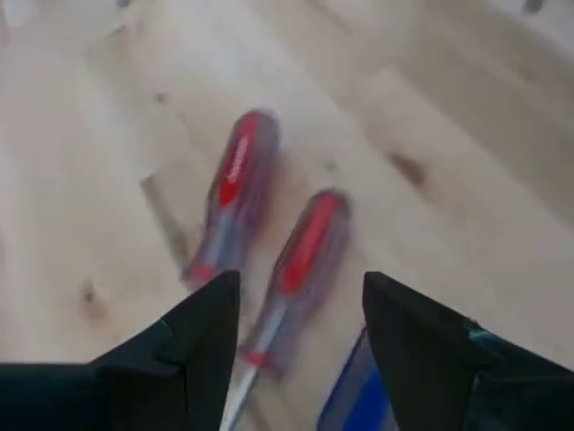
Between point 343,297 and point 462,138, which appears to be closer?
point 343,297

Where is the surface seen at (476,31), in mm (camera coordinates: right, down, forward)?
(123, -120, 257)

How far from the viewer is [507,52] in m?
0.246

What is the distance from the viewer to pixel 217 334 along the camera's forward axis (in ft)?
0.240

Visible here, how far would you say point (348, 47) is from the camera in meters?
0.266

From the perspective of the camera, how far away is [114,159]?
0.247 meters

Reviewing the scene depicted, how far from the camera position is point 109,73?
287 mm

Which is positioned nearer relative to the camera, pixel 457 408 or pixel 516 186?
pixel 457 408

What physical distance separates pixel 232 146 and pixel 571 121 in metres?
0.185

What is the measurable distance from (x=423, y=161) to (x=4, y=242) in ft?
0.836

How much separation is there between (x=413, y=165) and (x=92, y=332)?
0.634ft

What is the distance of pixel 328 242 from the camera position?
0.181 meters

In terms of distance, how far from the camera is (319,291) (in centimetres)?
18.6

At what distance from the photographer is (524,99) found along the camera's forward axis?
0.228m

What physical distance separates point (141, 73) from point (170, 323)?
0.856 ft

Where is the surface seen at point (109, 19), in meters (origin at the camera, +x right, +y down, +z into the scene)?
(-0.151, -0.166, 0.319)

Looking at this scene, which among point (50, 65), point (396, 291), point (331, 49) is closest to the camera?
point (396, 291)

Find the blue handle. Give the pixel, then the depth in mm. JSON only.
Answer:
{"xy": [348, 389], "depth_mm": 149}
